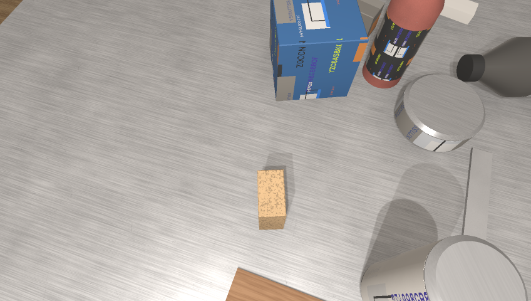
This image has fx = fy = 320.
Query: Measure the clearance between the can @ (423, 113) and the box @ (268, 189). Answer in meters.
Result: 0.150
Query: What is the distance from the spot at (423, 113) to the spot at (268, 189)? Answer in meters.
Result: 0.185
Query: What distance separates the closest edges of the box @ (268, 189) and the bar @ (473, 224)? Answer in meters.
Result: 0.168
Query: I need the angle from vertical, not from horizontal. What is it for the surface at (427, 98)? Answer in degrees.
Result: 90
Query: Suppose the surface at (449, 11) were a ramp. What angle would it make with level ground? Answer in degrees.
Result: 90
